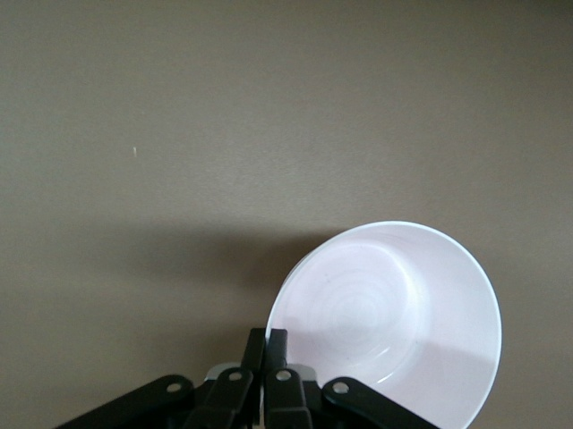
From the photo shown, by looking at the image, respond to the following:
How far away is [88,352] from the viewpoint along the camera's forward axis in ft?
0.704

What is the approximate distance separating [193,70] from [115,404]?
0.188 metres

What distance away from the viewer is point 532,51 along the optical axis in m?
0.228

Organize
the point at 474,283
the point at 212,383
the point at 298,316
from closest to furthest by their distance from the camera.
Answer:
the point at 212,383, the point at 474,283, the point at 298,316

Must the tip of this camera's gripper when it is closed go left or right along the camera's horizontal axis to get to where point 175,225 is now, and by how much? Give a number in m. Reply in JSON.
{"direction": "left", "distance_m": 0.061}

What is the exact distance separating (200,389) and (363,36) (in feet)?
0.719

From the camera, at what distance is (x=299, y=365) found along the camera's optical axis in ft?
0.479

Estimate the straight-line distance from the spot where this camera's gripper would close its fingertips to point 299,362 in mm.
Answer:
40

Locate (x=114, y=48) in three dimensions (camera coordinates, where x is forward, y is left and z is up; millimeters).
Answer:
(213, 109, 106)

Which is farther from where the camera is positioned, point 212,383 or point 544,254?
point 544,254

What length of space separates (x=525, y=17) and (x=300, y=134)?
0.169m

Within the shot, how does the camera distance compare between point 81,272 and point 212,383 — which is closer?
point 212,383

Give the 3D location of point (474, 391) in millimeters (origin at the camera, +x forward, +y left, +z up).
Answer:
(165, -89, -83)

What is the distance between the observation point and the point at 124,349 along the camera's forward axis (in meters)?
0.216

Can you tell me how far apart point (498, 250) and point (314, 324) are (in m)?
0.133

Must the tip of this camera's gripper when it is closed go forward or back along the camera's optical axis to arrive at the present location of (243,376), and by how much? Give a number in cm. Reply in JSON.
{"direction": "back", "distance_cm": 4.8}

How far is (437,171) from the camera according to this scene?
226mm

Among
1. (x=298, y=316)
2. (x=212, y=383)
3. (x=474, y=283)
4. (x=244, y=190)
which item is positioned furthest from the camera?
(x=244, y=190)

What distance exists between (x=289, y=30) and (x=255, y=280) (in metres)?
0.160

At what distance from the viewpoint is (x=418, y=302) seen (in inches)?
7.96

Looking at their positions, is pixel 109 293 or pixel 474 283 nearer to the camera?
pixel 474 283

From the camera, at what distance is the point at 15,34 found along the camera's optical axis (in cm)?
21.0

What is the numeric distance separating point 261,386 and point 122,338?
0.428ft

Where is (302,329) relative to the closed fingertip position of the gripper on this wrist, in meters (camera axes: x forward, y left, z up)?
(0.035, -0.018, -0.002)

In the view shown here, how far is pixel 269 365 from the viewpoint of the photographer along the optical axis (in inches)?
5.02

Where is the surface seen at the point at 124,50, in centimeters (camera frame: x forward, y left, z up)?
(21.4, 10.2, 10.5)

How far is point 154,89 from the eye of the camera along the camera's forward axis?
8.47 inches
